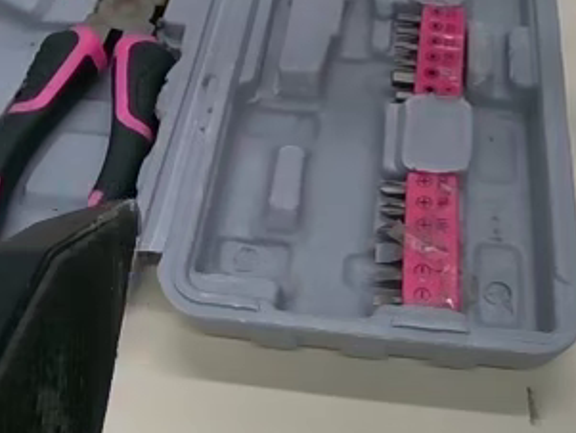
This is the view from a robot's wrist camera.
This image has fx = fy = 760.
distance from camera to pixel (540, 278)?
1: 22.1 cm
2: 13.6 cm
1: 22.1 cm
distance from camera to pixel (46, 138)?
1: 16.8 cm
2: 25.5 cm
2: 25.5 cm
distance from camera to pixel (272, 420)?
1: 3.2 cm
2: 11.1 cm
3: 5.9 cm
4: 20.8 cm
4: 20.8 cm
